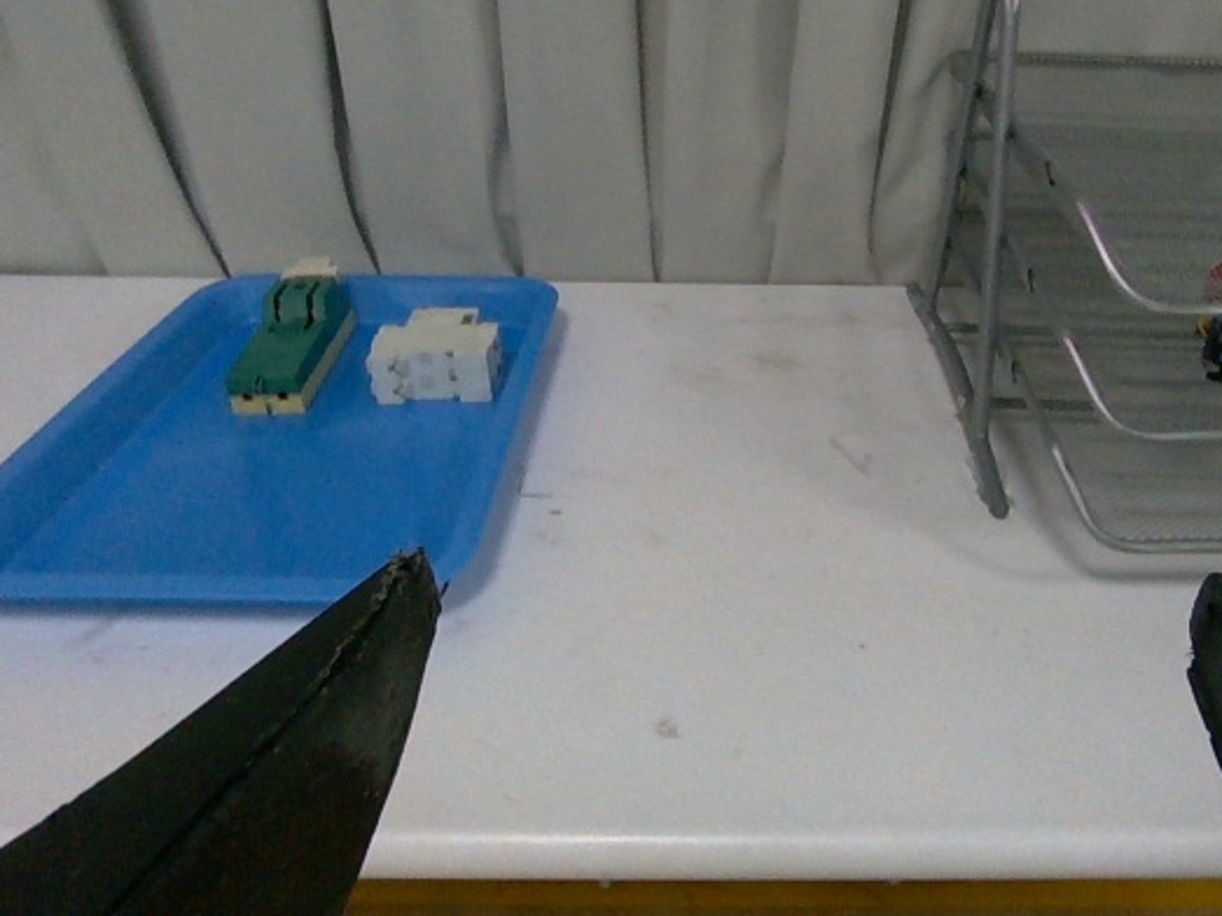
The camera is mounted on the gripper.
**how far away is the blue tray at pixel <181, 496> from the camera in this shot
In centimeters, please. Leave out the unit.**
51.6

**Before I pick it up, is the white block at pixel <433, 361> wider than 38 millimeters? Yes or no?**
Yes.

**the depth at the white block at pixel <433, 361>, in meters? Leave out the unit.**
0.569

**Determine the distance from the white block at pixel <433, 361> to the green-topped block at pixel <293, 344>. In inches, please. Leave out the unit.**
3.9

